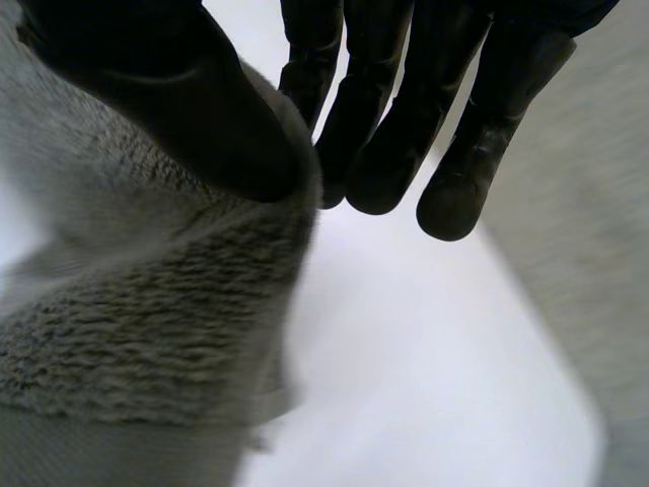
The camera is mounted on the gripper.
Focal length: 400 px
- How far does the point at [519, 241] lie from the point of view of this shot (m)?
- Looks like 0.620 m.
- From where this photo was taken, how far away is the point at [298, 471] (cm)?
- I'd say 38.9 cm.
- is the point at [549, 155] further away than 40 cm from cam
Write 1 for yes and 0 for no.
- 1
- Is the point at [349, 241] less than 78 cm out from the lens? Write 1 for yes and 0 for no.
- 1
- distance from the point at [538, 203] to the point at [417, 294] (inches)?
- That's roughly 9.5 in.
